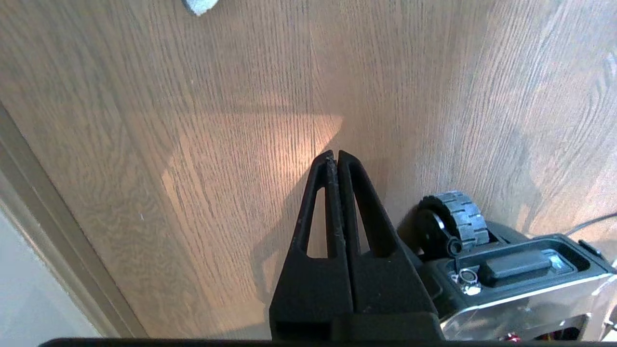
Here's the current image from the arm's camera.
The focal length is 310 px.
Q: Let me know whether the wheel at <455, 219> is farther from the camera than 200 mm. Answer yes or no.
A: Yes.
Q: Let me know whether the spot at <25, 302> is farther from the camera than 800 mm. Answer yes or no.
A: No.
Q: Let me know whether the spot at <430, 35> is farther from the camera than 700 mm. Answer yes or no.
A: No.
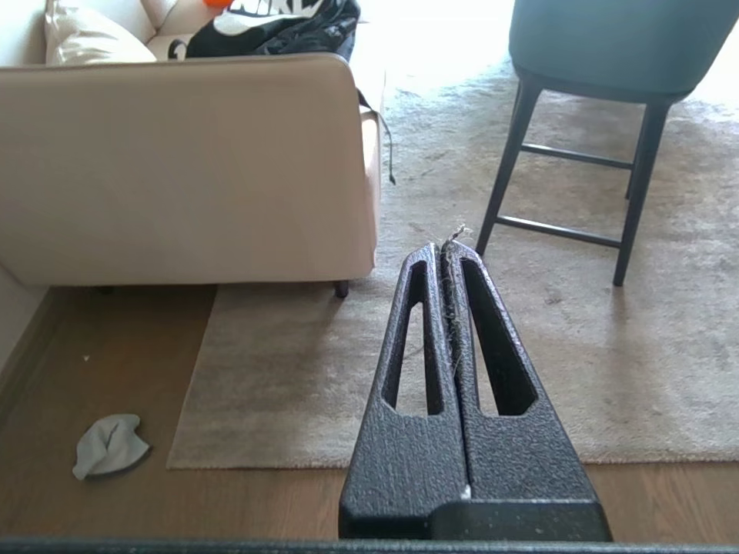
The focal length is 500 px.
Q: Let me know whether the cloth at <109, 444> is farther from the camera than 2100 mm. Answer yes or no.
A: No.
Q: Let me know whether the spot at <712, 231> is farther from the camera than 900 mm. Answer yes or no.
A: Yes.
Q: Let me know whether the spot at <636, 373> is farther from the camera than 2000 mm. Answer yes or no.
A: No.
